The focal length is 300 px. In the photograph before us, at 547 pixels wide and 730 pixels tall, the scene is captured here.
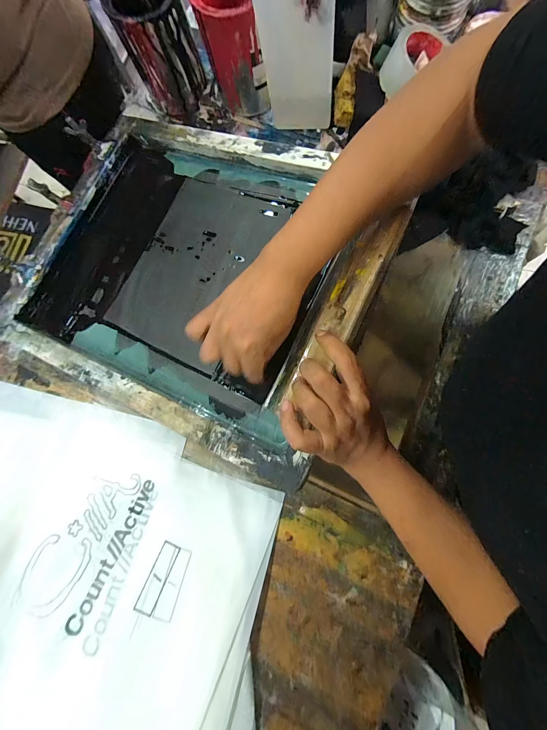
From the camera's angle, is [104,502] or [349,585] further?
[104,502]

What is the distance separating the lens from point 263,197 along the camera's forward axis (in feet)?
1.378

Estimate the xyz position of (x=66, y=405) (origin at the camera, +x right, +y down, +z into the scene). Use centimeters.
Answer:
(-31.1, 5.3, 49.2)

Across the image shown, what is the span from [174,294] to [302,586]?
42.6cm

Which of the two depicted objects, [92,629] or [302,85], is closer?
[302,85]

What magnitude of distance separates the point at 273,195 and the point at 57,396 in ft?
1.484

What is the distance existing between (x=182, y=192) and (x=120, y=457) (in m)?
0.418

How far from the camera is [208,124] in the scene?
0.504 m

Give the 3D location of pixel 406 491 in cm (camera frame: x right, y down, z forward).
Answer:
(13.9, 12.4, 31.0)

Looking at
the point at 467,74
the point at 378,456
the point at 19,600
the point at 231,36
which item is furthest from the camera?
the point at 19,600

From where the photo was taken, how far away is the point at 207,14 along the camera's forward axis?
34.4cm

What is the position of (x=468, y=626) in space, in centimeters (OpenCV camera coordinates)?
(18.6, 24.0, 29.7)

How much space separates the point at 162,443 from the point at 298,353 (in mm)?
257

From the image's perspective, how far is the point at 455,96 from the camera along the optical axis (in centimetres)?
20.3

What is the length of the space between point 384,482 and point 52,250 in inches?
22.27

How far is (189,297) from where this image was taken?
43.0cm

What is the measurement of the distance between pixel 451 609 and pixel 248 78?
728mm

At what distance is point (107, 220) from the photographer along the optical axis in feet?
1.558

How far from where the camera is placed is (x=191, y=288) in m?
0.430

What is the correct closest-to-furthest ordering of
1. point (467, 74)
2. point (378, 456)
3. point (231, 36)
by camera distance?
point (467, 74) → point (378, 456) → point (231, 36)

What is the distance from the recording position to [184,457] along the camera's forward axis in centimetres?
45.4

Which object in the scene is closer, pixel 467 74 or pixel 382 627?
pixel 467 74

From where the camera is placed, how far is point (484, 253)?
41.5 cm
